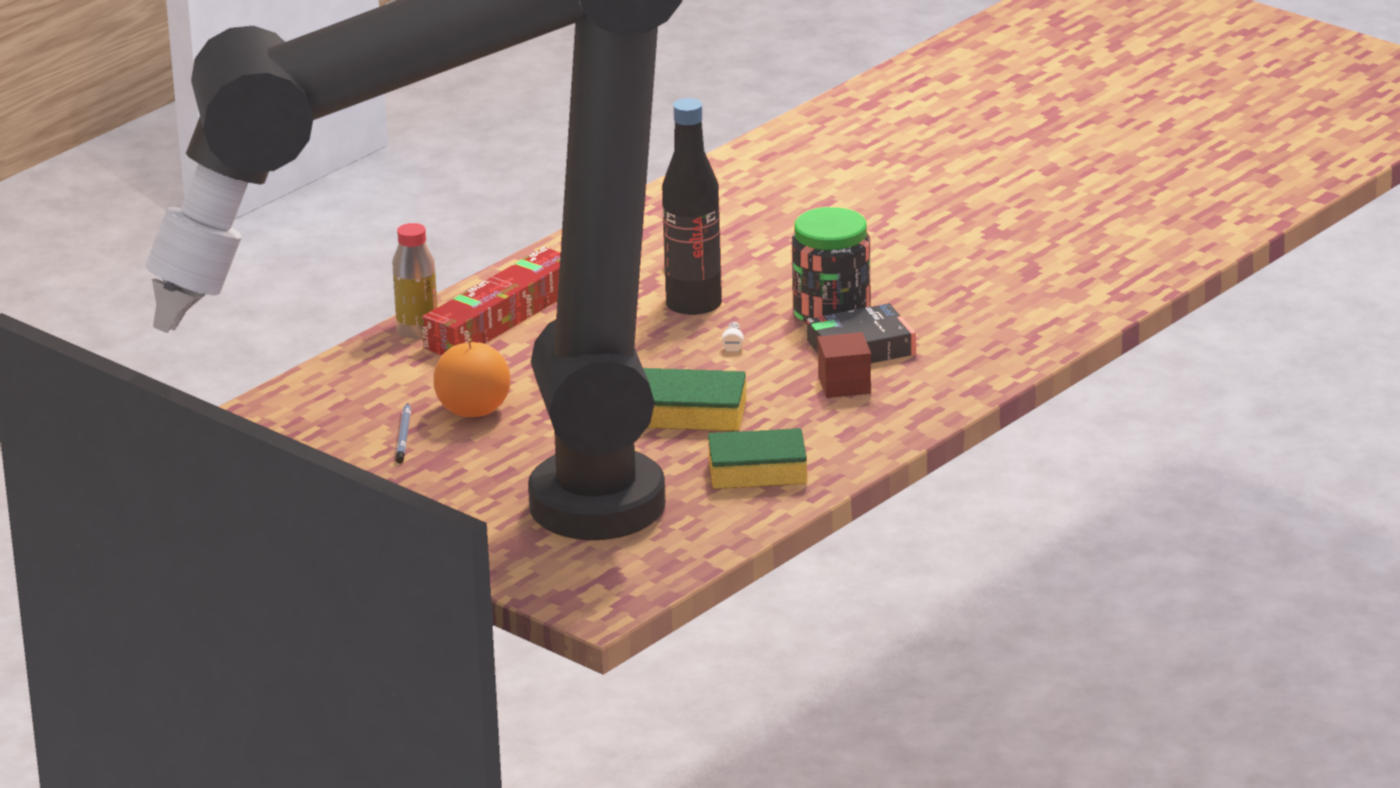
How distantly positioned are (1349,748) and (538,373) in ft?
5.32

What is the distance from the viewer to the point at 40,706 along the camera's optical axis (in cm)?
462.4

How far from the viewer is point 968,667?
19.170ft

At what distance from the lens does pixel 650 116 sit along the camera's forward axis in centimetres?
428.5

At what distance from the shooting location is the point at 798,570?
6.07 m

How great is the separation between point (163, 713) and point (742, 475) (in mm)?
612

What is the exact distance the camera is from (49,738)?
463.6 cm

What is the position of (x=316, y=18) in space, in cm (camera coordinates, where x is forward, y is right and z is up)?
(703.3, -58.8, 57.5)

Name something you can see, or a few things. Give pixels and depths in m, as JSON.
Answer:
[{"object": "bolt", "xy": [732, 338], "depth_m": 4.761}, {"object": "bottle", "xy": [413, 279], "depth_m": 4.783}]

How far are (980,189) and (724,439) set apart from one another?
0.68 m

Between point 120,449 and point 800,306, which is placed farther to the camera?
point 800,306

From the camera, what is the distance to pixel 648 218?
5051 mm

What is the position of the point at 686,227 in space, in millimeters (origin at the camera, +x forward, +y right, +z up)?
(4797, -14, 174)

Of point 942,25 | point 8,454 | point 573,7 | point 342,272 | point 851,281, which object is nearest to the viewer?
point 573,7

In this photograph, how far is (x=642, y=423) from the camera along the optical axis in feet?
14.42

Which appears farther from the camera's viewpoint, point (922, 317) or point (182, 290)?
point (922, 317)

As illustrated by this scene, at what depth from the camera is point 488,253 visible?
6.91 metres

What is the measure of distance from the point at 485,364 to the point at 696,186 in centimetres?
32.2
